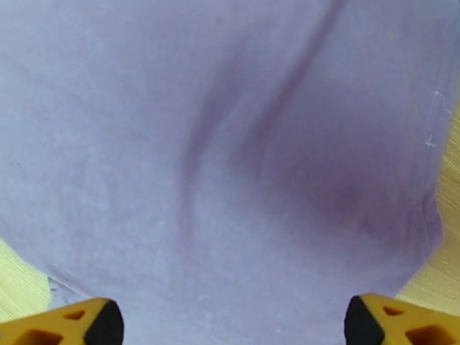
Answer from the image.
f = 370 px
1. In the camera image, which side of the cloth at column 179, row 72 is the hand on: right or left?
right
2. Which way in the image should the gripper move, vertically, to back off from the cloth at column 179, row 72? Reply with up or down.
down
